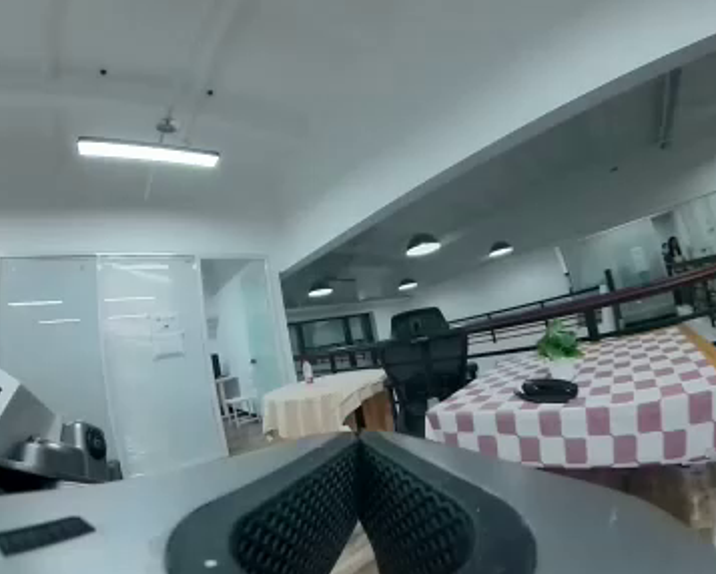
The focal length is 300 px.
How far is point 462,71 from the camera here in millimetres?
1984

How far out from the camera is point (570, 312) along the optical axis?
158.6cm

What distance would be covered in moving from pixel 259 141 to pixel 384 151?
1657 millimetres

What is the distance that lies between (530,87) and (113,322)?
13.474 ft

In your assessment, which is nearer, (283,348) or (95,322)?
(95,322)

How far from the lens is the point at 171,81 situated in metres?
2.26

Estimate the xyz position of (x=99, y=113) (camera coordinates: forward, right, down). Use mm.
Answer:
(2261, -2654, -1773)

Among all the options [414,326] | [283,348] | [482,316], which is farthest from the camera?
[482,316]

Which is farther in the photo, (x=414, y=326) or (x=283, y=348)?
(x=283, y=348)

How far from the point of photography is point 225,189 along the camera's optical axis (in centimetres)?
370.9

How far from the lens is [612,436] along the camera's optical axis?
61.0cm

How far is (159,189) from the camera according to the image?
3.28 metres

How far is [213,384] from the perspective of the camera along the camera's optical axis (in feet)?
10.12

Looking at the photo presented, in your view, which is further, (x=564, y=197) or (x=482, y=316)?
(x=482, y=316)

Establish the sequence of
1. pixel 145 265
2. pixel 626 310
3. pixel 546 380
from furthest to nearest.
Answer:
1. pixel 626 310
2. pixel 145 265
3. pixel 546 380

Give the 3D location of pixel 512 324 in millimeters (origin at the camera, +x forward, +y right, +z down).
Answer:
(1879, 1032, 249)

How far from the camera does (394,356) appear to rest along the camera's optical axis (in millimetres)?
1672

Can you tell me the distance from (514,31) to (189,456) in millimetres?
4720

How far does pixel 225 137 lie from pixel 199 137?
29.8cm

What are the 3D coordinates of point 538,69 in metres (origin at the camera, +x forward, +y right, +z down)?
(1.554, 1.192, -1.439)

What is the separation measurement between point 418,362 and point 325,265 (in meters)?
4.96

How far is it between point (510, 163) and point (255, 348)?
15.253ft

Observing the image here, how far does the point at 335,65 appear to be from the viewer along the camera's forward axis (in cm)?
255.3
